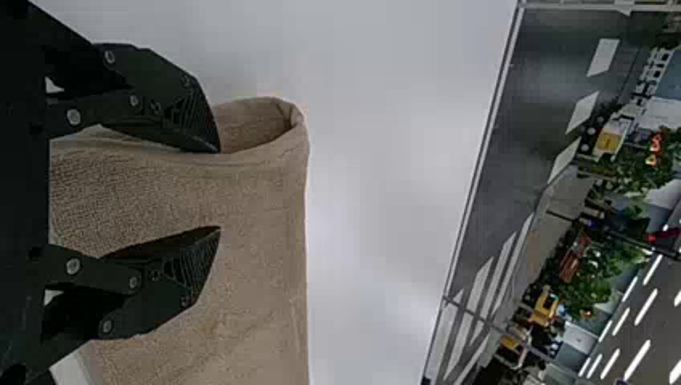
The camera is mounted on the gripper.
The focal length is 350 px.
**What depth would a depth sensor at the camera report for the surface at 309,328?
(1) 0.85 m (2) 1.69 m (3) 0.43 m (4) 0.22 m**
(3) 0.43 m

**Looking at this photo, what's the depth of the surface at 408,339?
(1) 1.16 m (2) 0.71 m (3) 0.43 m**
(2) 0.71 m

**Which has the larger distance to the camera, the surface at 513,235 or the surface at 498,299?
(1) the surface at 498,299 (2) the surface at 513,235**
(1) the surface at 498,299

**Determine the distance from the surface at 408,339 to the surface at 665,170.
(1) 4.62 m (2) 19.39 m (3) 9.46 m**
(3) 9.46 m

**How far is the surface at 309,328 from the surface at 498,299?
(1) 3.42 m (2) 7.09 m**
(2) 7.09 m

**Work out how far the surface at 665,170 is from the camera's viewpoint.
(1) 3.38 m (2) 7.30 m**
(2) 7.30 m

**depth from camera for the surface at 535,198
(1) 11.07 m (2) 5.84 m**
(2) 5.84 m

